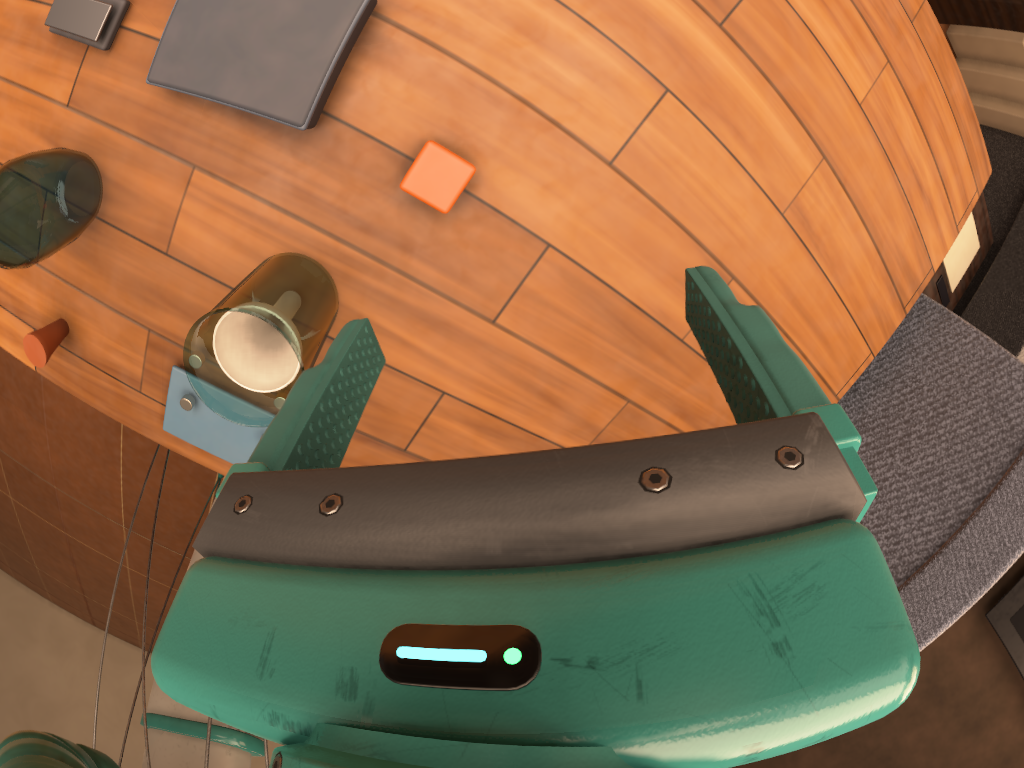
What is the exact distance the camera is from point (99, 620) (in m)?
2.038

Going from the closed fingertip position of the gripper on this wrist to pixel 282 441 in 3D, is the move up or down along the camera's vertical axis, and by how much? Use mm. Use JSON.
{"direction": "down", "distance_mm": 38}

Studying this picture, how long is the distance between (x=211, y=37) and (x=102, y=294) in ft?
0.938

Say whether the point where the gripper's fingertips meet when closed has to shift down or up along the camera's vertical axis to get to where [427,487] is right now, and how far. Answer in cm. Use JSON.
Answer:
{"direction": "down", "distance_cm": 4.0}

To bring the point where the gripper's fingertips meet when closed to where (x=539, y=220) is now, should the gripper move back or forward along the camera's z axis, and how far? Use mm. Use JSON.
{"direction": "forward", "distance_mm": 215}

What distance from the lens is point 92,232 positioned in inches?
11.17

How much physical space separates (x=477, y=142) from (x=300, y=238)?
0.558 feet

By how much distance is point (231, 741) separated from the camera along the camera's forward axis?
463mm

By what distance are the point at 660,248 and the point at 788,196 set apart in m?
0.164

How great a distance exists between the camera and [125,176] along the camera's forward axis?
0.268 meters

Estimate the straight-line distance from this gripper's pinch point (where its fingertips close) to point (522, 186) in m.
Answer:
0.242

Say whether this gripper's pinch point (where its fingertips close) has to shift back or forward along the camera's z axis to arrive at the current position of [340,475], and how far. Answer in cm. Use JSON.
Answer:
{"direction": "back", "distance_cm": 7.9}

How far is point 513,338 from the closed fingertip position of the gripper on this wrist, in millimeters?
276

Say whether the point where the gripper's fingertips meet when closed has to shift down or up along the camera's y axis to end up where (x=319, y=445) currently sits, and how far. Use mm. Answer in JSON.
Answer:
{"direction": "down", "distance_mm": 41}

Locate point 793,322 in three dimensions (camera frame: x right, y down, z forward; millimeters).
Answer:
(342, -75, 464)

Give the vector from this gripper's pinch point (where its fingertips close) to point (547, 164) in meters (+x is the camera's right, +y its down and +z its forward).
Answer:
(0.025, -0.159, 0.189)

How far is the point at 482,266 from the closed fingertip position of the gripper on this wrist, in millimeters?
246

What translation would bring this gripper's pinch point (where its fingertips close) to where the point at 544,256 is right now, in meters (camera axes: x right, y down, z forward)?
(0.024, -0.090, 0.234)

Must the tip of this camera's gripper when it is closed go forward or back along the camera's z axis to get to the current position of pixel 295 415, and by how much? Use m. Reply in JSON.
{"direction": "back", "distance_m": 0.039}

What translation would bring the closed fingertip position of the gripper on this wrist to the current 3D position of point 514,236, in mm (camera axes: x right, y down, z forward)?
(-2, -104, 220)
